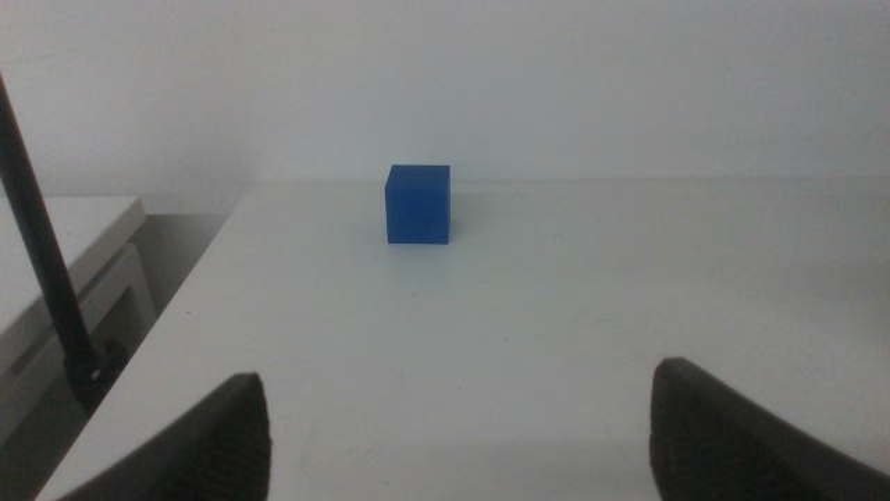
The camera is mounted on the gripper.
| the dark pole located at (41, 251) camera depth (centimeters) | 41 |
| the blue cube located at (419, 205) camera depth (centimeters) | 51 |
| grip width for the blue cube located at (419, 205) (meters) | 0.05 |
